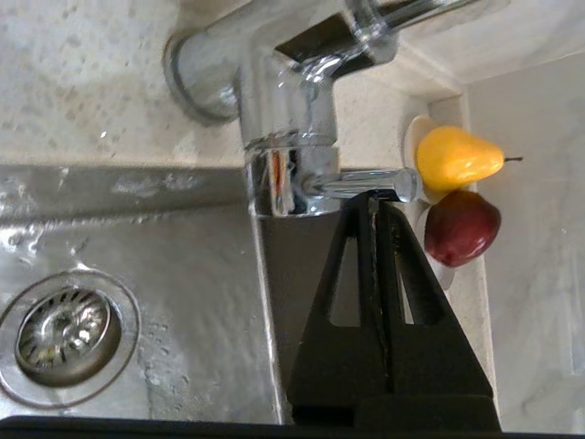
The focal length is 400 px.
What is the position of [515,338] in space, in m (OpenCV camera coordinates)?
(0.270, 0.144, 0.452)

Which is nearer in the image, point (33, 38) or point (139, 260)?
point (33, 38)

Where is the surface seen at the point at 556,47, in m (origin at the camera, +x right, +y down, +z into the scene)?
(0.265, -0.173, 0.373)

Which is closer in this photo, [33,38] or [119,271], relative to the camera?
[33,38]

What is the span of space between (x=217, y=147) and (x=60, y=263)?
0.714 ft

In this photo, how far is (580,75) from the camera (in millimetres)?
395

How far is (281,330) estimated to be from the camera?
20.40 inches

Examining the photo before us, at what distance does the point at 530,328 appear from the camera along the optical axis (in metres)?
0.442

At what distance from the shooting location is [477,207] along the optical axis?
0.398 metres

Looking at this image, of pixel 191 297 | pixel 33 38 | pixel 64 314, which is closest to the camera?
pixel 33 38

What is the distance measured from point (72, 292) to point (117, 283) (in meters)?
0.038

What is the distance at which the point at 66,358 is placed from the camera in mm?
356

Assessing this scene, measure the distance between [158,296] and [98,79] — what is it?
11.20 inches

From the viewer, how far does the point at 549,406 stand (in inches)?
17.23

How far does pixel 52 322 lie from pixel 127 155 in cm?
23.9

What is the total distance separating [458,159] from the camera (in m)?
0.404

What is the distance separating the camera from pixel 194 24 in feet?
0.692

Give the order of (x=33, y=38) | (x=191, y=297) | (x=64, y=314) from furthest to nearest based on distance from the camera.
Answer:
(x=191, y=297) → (x=64, y=314) → (x=33, y=38)

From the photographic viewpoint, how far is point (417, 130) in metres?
0.432

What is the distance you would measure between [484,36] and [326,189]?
269mm

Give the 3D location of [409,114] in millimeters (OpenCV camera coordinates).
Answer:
(131, -117, 433)

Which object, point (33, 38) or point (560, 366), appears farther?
point (560, 366)

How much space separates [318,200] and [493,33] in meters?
0.271
